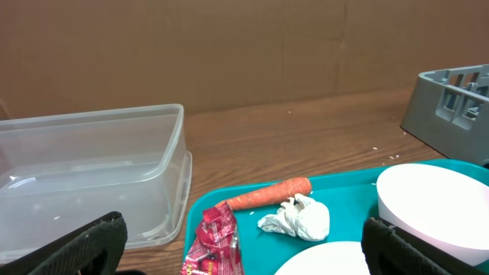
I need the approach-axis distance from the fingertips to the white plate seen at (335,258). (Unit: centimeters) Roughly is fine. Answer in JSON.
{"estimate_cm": 9}

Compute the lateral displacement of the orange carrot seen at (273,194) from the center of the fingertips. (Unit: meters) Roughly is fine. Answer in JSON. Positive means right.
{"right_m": 0.04}

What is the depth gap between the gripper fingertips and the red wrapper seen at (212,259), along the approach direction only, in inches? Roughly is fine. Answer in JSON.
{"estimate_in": 4}

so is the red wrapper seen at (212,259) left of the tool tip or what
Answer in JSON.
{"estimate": true}

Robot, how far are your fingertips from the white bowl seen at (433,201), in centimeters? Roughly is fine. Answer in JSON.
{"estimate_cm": 26}

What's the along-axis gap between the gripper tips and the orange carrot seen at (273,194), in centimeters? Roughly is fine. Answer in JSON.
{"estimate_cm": 18}

